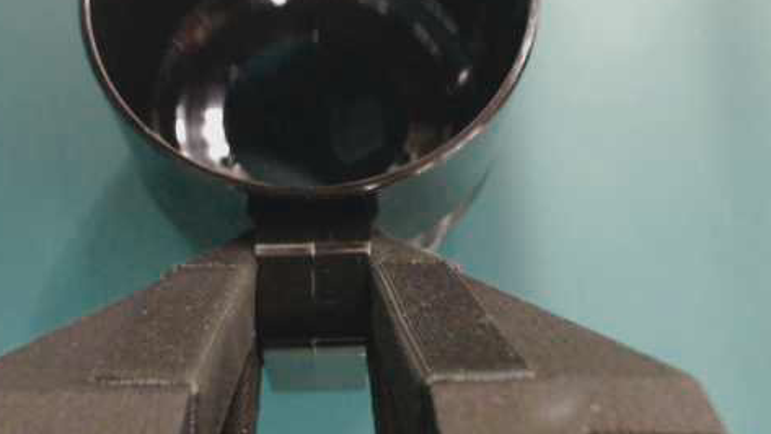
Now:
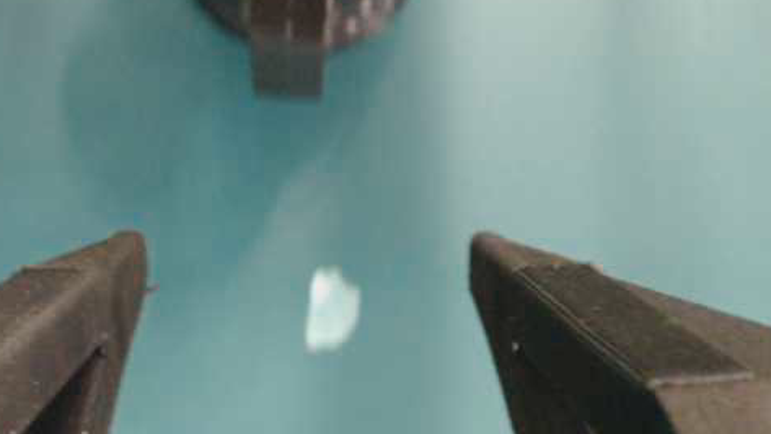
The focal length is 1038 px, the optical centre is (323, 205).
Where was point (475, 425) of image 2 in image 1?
out of view
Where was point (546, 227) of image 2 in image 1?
out of view
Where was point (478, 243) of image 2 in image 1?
moved
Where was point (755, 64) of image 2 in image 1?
out of view
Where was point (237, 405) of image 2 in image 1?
out of view
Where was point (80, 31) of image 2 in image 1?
[51, 267]
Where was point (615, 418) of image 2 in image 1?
on the gripper
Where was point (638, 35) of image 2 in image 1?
out of view
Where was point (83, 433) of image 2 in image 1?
on the gripper
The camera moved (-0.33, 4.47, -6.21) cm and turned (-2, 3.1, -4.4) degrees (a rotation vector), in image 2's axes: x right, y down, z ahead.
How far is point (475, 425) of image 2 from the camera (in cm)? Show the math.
Same point in image 1: out of view, so can't triangulate
Depth by eye ≈ 24.3 cm
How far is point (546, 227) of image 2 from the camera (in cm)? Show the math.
Same point in image 1: out of view, so can't triangulate
Depth by eye ≈ 25.6 cm
